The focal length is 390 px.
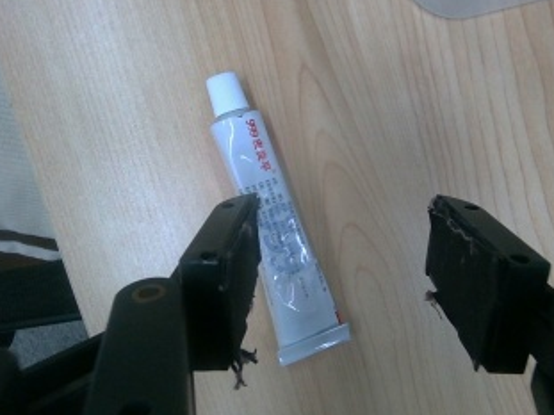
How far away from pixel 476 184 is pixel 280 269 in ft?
0.341

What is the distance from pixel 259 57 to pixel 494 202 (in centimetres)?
13.2

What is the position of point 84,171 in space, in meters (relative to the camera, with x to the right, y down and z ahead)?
(-0.084, -0.016, 0.175)

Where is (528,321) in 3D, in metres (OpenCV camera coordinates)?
(0.048, 0.022, 0.070)

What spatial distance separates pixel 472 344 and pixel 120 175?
0.503 feet

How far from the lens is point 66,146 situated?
0.175 meters

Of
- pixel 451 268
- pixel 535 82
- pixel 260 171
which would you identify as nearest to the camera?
pixel 451 268

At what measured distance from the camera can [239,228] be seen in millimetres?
88

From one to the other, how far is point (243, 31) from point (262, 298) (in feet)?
0.400

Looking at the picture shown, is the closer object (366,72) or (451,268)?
(451,268)

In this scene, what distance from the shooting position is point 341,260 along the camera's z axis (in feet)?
0.593

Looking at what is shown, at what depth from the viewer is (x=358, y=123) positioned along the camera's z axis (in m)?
0.179

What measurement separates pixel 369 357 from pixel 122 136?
0.153 meters

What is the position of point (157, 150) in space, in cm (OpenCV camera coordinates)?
(-5.3, -2.5, 17.6)

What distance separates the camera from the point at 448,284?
9.0 cm

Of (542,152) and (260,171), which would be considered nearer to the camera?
(260,171)

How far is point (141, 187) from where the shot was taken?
0.579 ft

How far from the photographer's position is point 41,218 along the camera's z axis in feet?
0.799

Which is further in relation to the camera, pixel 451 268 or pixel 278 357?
pixel 278 357

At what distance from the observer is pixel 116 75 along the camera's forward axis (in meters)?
0.175

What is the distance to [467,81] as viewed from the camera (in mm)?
180

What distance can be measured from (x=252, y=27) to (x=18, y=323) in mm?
302

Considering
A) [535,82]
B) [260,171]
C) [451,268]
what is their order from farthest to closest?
[535,82], [260,171], [451,268]
